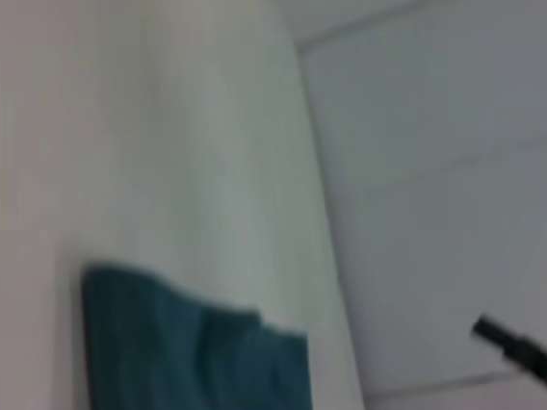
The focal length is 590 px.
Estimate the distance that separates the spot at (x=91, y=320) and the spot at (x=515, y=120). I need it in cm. approx 90.3 centimetres
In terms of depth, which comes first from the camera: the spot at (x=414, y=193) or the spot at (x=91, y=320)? The nearer one is the spot at (x=91, y=320).
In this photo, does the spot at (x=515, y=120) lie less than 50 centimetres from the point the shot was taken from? no
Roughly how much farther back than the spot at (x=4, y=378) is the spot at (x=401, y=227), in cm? 77.5 centimetres more distance.
